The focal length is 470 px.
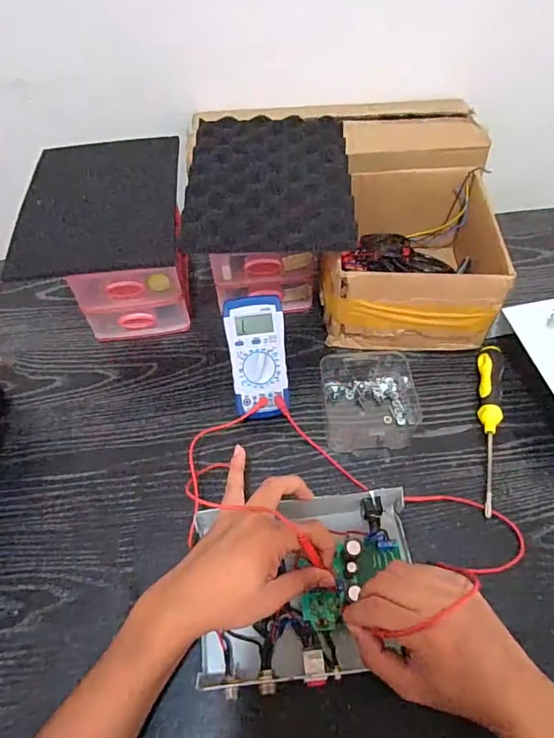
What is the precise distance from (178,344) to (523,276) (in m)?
0.53

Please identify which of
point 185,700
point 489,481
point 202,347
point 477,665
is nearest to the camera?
point 477,665

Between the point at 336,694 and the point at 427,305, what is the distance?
404mm

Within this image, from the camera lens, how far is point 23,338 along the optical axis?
649 mm

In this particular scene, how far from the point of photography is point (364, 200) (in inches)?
27.61

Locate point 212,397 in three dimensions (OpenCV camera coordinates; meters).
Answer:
(-0.083, 0.036, 0.606)

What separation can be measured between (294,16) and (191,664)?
150.5 centimetres

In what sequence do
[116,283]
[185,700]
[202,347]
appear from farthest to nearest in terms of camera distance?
[202,347]
[116,283]
[185,700]

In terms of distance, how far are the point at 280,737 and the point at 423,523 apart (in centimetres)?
23.4

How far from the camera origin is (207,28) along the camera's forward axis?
1.26 m

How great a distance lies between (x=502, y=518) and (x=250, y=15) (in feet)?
4.59

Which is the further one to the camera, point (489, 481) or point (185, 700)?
point (489, 481)

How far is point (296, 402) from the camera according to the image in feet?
1.95

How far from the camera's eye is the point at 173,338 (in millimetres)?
655

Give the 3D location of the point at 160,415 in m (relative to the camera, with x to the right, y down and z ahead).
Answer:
(-0.145, 0.057, 0.592)

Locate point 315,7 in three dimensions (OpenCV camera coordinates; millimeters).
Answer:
(104, -986, 1284)

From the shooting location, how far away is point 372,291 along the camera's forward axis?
1.766ft

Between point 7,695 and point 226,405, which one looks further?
point 226,405

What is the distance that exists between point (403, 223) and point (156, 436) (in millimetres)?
470

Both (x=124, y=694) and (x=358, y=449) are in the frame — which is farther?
(x=358, y=449)

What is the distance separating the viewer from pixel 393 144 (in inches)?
34.62

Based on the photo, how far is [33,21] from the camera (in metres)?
1.15

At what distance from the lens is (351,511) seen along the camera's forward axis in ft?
1.65
